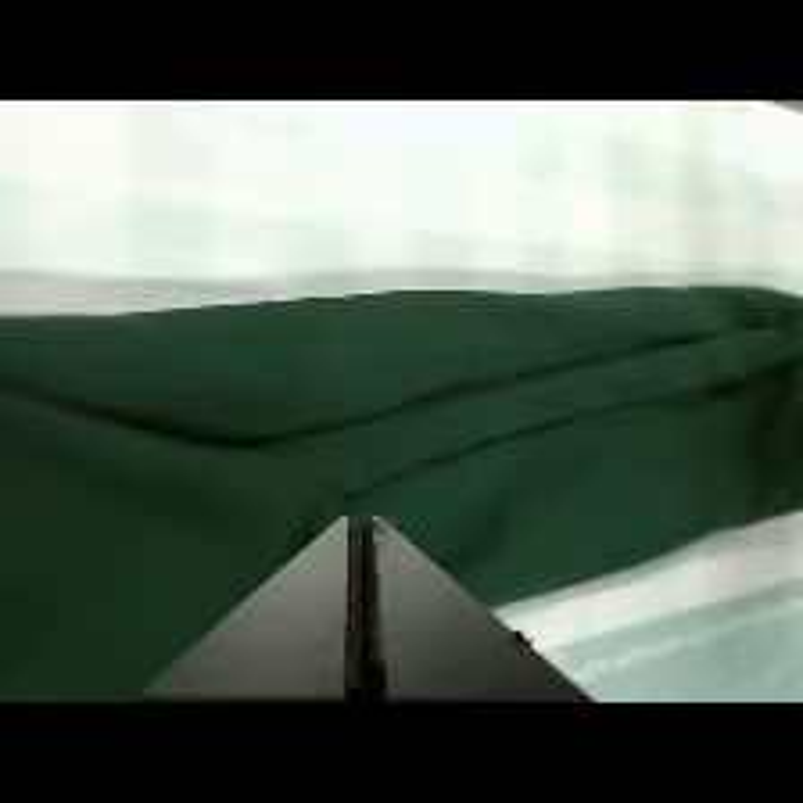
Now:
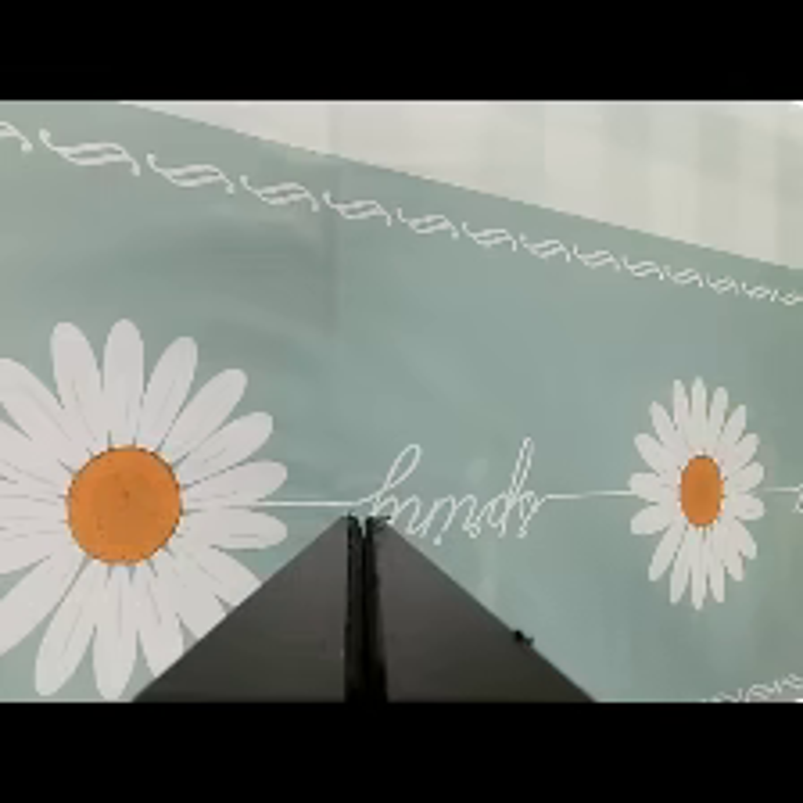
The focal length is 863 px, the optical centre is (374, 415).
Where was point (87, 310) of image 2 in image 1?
out of view
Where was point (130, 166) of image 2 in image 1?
out of view
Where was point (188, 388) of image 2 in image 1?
out of view
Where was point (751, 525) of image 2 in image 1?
out of view
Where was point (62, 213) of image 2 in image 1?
out of view
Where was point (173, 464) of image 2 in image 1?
out of view
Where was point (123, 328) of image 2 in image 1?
out of view
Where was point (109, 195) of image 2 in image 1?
out of view
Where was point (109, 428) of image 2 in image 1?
out of view
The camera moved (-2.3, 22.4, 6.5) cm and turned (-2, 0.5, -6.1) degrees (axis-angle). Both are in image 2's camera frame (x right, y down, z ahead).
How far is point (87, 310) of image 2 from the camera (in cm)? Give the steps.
Same point in image 1: out of view, so can't triangulate
Depth ≈ 27.7 cm
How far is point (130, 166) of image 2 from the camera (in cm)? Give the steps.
Same point in image 1: out of view, so can't triangulate
Depth ≈ 28.6 cm
